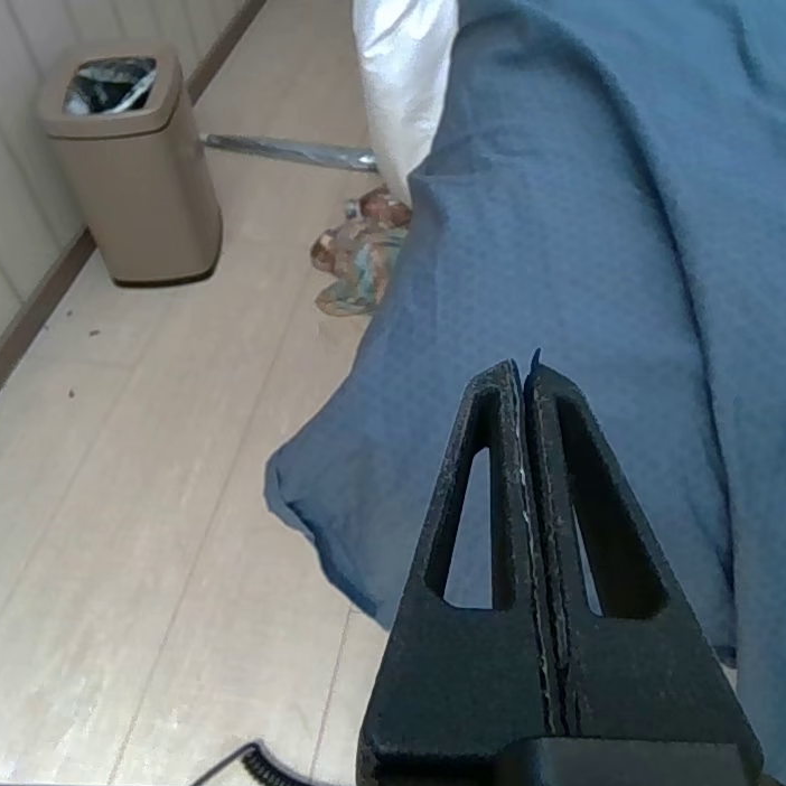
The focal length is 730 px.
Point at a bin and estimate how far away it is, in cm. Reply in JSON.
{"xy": [130, 169], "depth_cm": 109.7}
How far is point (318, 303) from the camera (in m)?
1.254
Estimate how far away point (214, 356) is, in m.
1.180
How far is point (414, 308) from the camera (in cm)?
35.1
